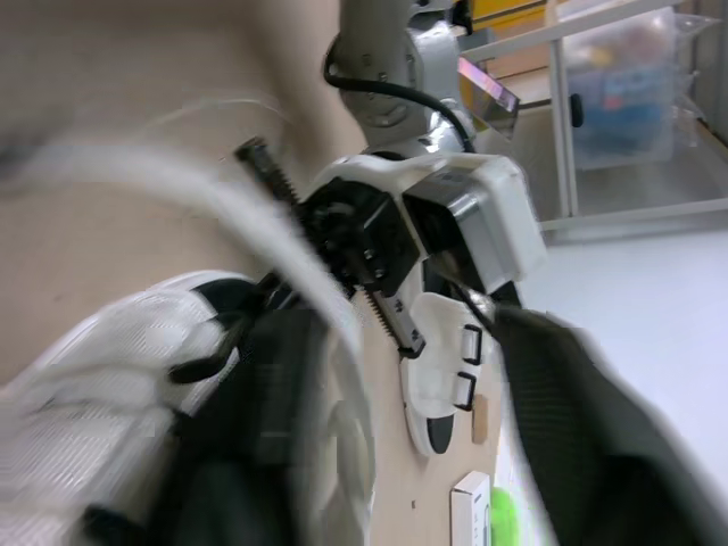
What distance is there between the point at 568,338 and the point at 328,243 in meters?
0.126

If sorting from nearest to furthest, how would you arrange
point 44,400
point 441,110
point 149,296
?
point 44,400
point 149,296
point 441,110

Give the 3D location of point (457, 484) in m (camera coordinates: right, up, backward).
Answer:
(0.107, -0.243, -0.511)

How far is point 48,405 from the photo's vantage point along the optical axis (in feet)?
0.416

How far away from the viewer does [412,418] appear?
384mm

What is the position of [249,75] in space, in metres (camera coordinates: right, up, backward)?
(-0.066, 0.113, -0.252)

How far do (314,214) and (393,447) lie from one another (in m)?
0.268

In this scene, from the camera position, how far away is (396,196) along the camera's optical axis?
182mm

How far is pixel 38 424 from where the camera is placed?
11.9cm

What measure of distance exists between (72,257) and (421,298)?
0.259 meters

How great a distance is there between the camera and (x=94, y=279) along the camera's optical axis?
0.160 m

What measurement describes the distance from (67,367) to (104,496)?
48 mm

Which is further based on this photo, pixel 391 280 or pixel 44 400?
pixel 391 280

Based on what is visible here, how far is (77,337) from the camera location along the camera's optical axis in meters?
0.147

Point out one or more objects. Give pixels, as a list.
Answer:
- blurred white strap [340, 374]

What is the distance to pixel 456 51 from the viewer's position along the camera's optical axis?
23.1cm

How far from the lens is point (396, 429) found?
1.313ft

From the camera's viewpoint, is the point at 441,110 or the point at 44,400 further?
the point at 441,110
